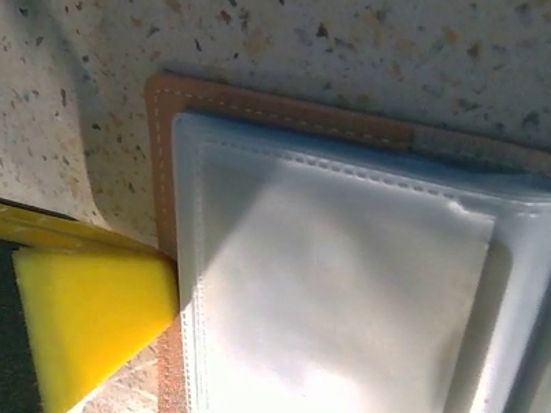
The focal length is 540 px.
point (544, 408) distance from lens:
7.5 centimetres
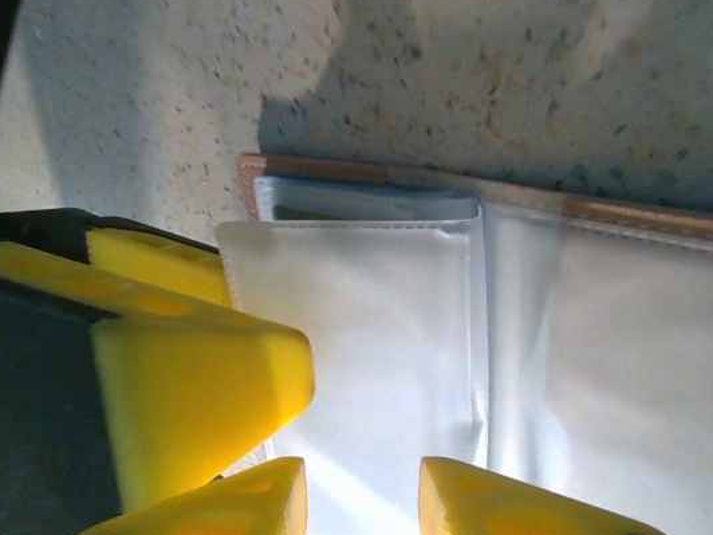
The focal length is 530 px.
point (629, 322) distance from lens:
9.1 centimetres
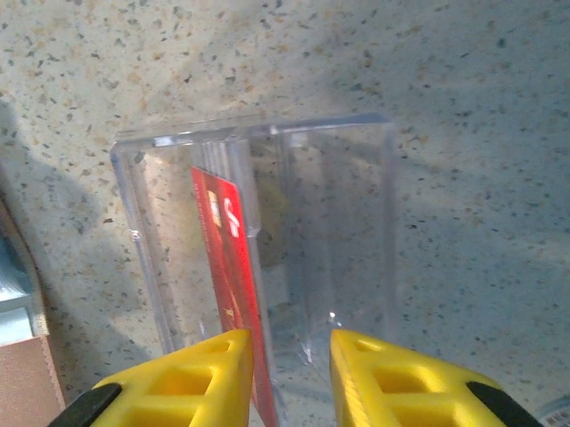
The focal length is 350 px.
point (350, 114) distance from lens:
13.4 centimetres
